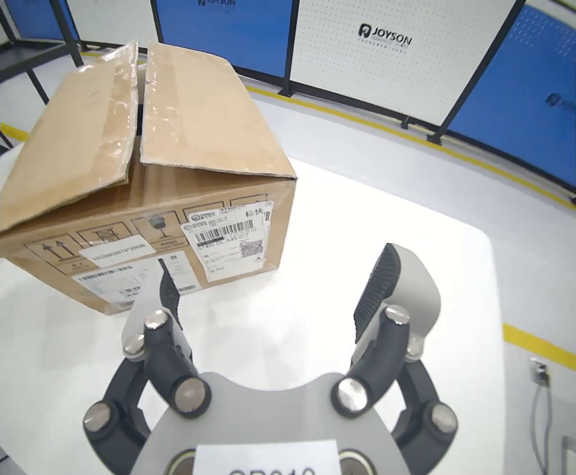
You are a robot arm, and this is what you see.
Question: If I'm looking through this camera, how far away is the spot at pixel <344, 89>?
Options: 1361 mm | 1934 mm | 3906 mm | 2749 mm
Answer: 1934 mm

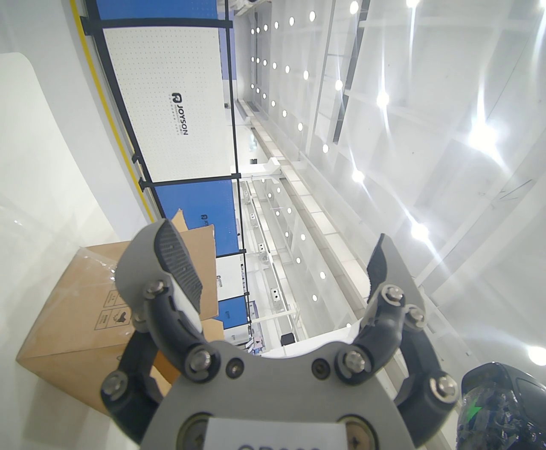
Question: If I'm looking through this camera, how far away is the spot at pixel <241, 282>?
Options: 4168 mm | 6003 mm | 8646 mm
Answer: 4168 mm

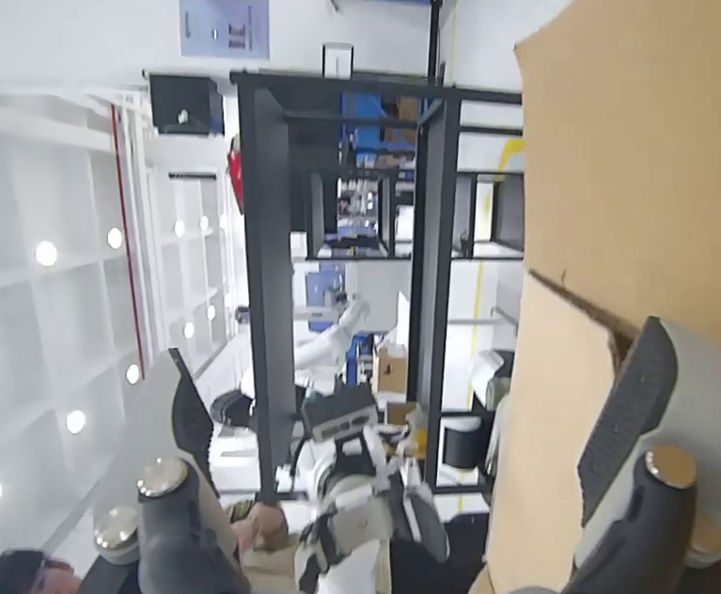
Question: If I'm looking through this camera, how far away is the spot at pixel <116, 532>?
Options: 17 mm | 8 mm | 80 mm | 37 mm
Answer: 80 mm

